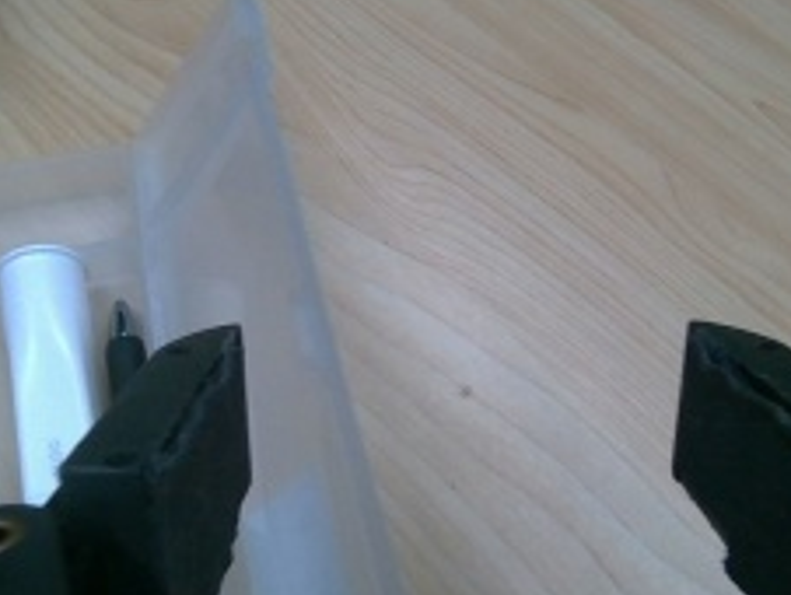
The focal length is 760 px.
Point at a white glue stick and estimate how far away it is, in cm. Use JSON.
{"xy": [43, 278], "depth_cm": 22.4}
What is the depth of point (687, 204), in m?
0.276
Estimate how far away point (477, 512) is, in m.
0.211
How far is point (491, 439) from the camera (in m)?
0.223
